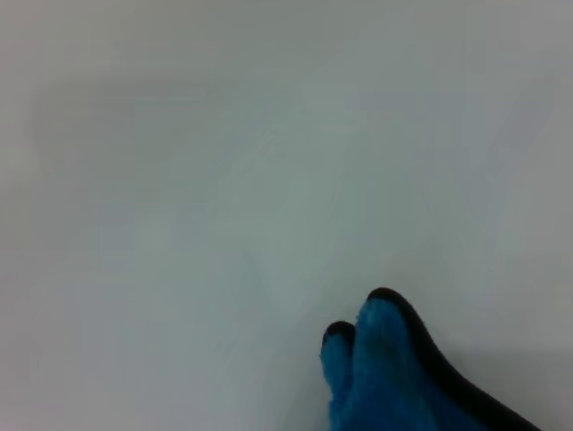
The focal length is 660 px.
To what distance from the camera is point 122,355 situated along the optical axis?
0.713ft

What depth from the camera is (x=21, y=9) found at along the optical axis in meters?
0.26

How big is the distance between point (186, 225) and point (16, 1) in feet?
0.37

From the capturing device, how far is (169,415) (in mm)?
212

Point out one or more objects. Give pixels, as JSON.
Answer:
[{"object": "blue rag", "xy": [407, 410]}]

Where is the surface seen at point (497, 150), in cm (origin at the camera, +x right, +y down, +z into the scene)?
(7.8, -2.4, 24.6)

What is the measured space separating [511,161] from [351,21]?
8.4cm

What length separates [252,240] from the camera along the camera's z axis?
23.3cm

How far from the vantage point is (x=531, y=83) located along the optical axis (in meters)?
0.26

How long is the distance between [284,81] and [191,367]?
0.11 m

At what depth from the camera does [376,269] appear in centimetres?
23.2

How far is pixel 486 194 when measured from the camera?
0.24m

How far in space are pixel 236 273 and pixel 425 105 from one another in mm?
97

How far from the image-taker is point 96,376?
0.705 feet

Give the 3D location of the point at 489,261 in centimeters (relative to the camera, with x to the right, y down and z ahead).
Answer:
(7.1, 1.6, 23.3)
